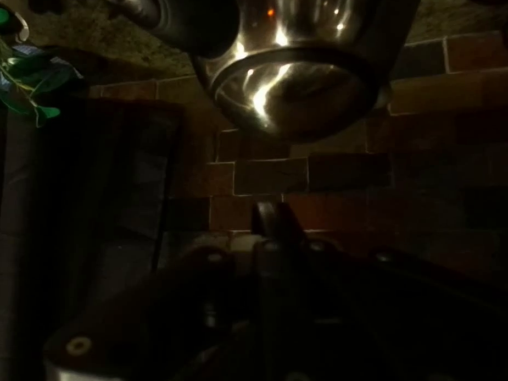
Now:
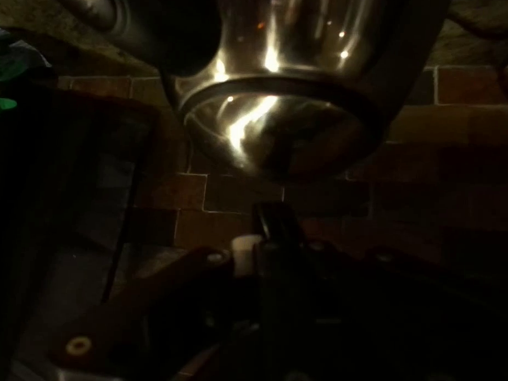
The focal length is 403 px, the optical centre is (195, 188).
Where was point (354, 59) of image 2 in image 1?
[348, 29]
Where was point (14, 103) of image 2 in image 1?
[57, 111]
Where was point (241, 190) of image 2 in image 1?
[268, 173]
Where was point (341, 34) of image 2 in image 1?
[336, 11]
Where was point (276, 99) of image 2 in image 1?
[289, 66]
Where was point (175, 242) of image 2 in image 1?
[210, 226]
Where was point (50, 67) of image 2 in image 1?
[82, 79]
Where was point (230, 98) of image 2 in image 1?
[250, 71]
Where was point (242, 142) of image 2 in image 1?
[264, 105]
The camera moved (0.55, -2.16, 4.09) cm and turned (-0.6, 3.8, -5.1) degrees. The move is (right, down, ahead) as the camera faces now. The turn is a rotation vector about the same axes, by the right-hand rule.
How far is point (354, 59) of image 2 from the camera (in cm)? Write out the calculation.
Match in image 1: (348, 29)
Lens distortion: small
With the camera's turn undone = (348, 29) rotated by (0.6, -3.8, 5.1) degrees = (332, 41)
Disparity in x = 332 - 354 = -22 px
Pixels from centre = 332 - 195 = 137 px
Depth = (focal length · move right - pixels from centre · move ahead) / disparity = (403 · 0.55 - 137 · 4.09) / (-22) = (221.65 - 560.33) / (-22) = -338.68 / (-22) = 15.4 cm
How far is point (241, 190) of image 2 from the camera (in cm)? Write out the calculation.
Match in image 1: (268, 173)
Lens distortion: small
With the camera's turn undone = (268, 173) rotated by (0.6, -3.8, 5.1) degrees = (242, 174)
Disparity in y = 174 - 190 = -16 px
Pixels from centre = 174 - 188 = -14 px
Depth = (focal length · move down - pixels from centre · move ahead) / disparity = (403 · (-2.16) - (-14) · 4.09) / (-16) = (-870.48 - (-57.26)) / (-16) = -813.22 / (-16) = 50.8 cm
